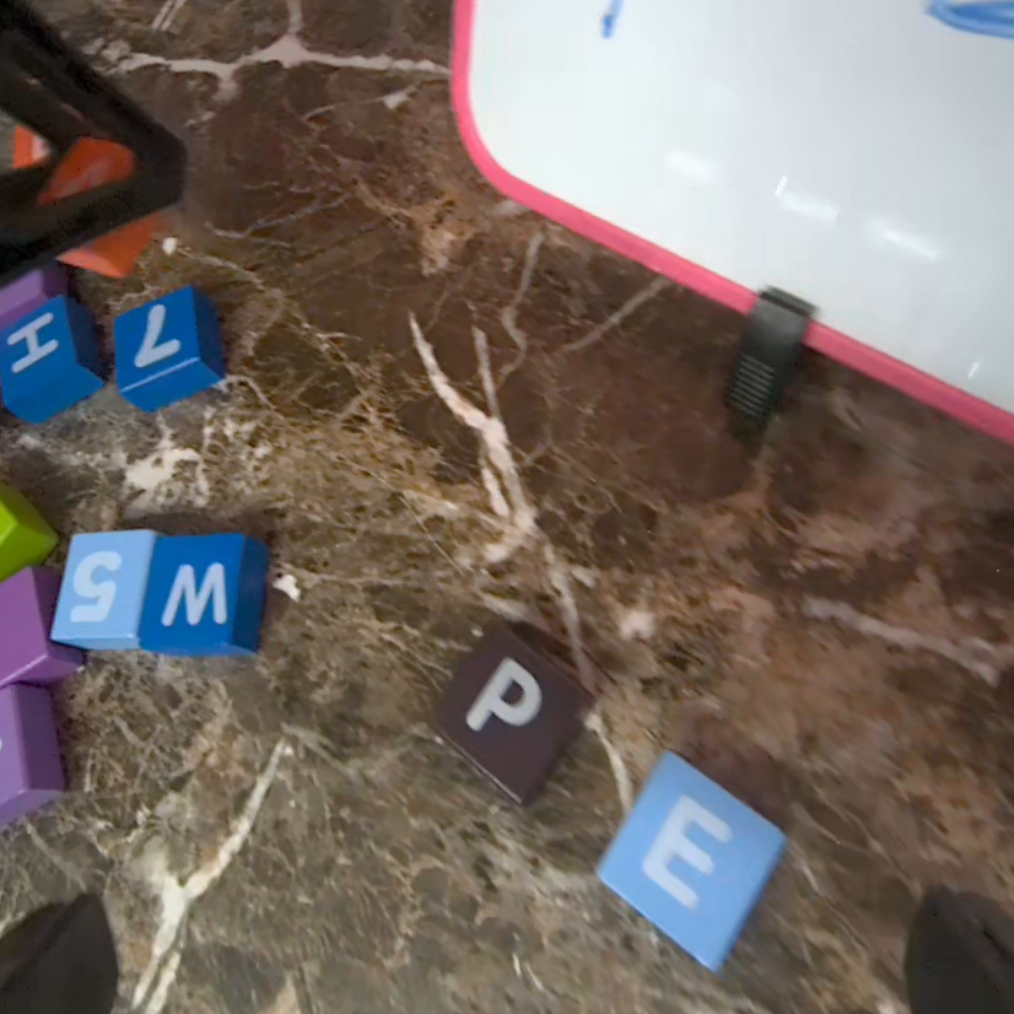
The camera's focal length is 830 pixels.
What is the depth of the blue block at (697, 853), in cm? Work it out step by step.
Physical span ≈ 3.0 cm
Edges: (650, 919), (736, 800)
Span in the image = √((736 - 650)² + (919 - 800)²) = 147 px
Distance from the camera = focal length · physical span / span in the image = 830 · 3.0 / 147 = 16.9 cm
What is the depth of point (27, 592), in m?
0.247
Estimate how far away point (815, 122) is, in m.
0.176
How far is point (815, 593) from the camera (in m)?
0.202
